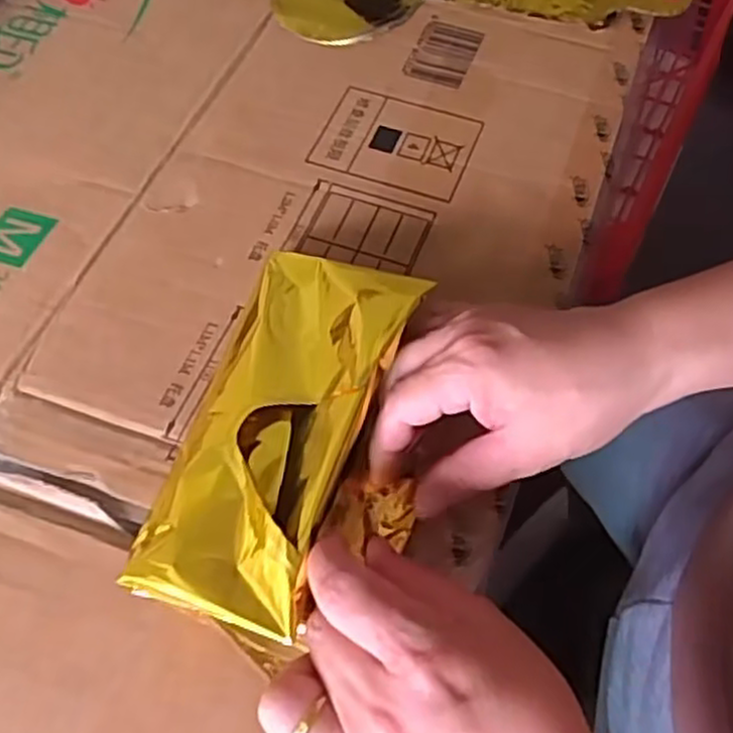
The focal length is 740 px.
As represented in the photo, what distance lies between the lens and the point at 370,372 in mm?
322

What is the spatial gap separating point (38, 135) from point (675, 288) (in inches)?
15.03

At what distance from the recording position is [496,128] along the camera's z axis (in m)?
0.44

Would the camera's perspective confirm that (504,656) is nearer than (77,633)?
Yes

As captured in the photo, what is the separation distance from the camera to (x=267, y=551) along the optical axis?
11.98 inches

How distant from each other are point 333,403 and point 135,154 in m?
0.23

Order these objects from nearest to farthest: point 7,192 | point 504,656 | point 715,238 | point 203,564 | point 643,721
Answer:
point 504,656 < point 203,564 < point 643,721 < point 7,192 < point 715,238

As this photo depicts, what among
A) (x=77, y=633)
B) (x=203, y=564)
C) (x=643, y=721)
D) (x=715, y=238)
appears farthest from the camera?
(x=715, y=238)

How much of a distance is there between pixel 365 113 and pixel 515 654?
31.9cm

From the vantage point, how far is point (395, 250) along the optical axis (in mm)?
412

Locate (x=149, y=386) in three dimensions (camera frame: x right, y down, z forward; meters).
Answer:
(-0.101, 0.006, 0.395)

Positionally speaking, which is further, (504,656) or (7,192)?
(7,192)

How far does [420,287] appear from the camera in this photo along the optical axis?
0.33 meters

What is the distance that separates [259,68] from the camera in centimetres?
47.7

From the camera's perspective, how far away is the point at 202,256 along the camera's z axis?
424mm

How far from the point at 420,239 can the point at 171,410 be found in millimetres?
153

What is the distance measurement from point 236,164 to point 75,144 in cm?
9.7

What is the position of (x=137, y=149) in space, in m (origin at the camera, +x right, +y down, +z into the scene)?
(-0.131, -0.133, 0.462)

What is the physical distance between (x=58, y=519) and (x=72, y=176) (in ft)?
0.65

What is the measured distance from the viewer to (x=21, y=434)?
1.295ft

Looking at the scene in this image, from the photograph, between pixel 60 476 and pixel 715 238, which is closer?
pixel 60 476

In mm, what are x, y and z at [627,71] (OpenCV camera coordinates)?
(174, -198, 452)

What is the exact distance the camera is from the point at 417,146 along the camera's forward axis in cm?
44.0
